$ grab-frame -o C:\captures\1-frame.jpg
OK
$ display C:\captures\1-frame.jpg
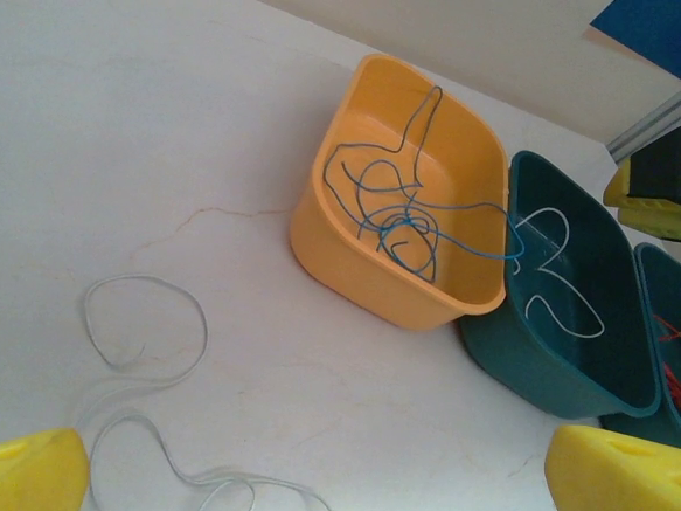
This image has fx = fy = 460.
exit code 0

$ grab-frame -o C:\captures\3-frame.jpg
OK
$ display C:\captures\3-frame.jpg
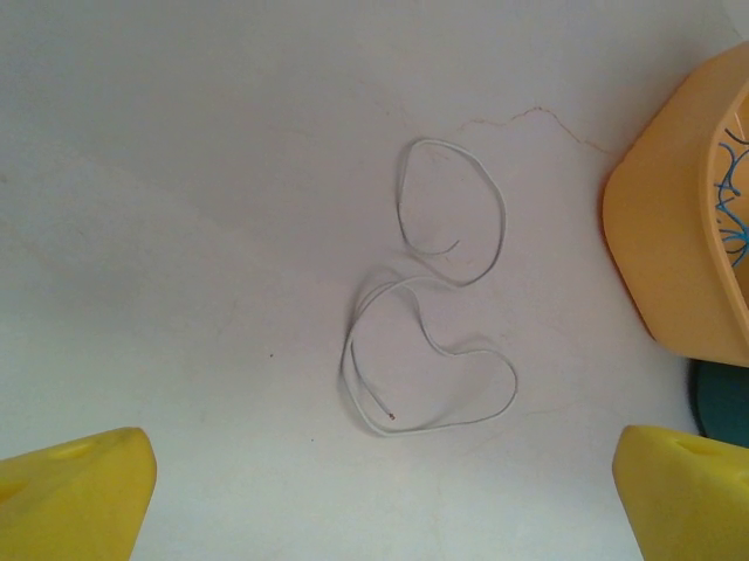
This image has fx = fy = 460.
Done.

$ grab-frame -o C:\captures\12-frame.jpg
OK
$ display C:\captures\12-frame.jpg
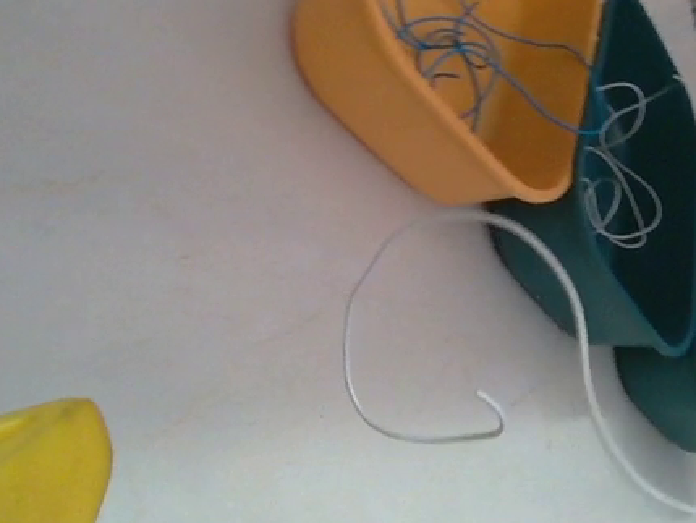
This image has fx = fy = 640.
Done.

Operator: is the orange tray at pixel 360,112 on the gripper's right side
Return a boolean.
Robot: False
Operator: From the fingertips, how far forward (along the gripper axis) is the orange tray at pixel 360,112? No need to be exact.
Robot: 21 centimetres in the pointing direction.
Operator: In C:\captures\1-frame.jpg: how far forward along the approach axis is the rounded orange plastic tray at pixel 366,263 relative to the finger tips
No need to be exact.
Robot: Around 19 centimetres to go.
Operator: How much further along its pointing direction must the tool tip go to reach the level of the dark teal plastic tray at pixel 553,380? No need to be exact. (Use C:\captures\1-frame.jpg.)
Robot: 20 centimetres ahead.
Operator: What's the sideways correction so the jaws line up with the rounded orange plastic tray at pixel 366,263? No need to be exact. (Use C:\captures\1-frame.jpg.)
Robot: Roughly 3 centimetres to the right for the rounded orange plastic tray at pixel 366,263.
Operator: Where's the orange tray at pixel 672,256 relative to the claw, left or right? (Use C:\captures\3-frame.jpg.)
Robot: The answer is right.
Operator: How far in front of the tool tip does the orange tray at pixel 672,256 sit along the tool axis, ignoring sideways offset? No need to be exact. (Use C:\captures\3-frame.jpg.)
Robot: 16 centimetres forward.
